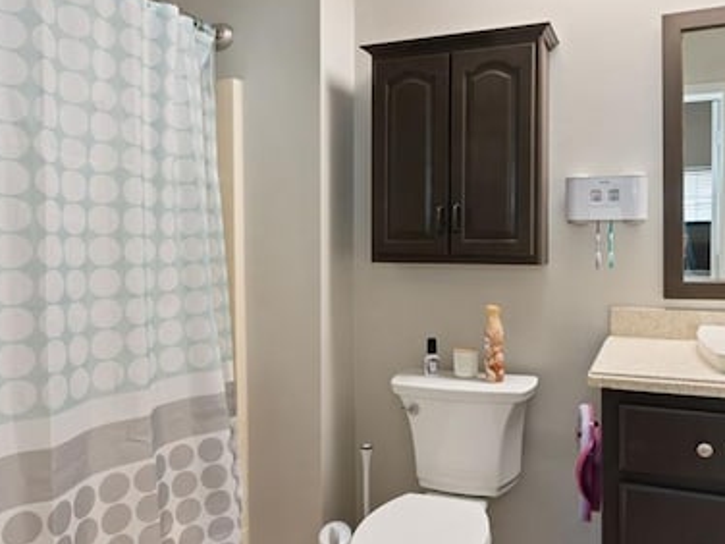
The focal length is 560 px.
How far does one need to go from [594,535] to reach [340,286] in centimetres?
125

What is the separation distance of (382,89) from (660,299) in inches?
46.5

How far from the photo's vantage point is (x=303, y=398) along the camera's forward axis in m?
2.07

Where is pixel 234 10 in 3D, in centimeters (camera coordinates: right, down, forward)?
(-45, -96, 215)

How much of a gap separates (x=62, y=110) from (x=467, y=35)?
1181mm

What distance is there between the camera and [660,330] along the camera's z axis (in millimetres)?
1676

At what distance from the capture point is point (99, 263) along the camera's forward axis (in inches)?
64.8

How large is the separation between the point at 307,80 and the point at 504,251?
3.00 feet

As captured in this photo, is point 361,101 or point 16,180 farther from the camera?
point 361,101

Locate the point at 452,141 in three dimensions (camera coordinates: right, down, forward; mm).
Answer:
(310, -439, 1865)

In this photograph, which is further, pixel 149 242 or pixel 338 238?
pixel 338 238

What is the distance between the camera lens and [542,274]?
1.88 metres

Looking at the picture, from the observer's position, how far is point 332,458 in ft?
6.89

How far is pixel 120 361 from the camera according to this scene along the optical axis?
169 cm

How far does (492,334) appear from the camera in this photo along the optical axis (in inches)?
72.3

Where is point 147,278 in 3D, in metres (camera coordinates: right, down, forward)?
(-0.60, 0.02, 1.75)

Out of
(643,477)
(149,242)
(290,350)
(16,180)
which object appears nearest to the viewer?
(643,477)

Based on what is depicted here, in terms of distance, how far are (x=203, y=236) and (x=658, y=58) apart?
5.17ft

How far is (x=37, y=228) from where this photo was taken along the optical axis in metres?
1.49

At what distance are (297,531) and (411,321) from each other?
0.85 metres

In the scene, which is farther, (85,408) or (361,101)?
(361,101)

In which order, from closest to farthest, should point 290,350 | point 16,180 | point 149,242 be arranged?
point 16,180 → point 149,242 → point 290,350

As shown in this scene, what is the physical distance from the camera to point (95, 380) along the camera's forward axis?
1.63 m
